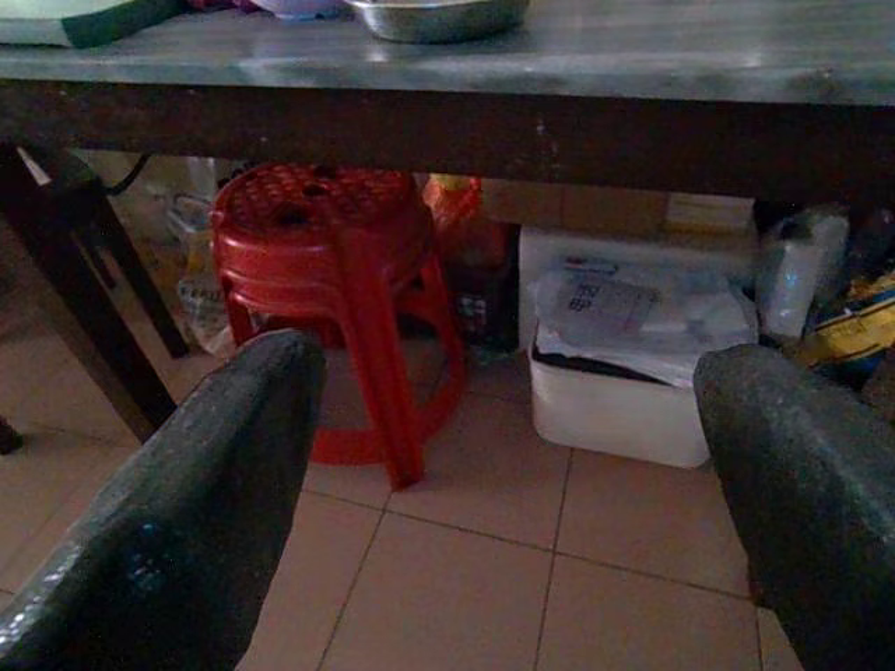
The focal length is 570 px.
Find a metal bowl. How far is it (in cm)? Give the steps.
Position in the image: (424, 21)
Opposite edges: (364, 21), (520, 21)
Span in pixels = 520 - 364 = 156 px
True span ≈ 11.5 cm
Distance = focal length × true span / span in pixels = 570 × 11.5 / 156 = 42.0 cm
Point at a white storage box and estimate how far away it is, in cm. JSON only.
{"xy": [589, 411], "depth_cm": 90.2}
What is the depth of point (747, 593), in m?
0.793
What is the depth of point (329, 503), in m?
0.954
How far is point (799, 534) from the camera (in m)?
0.072
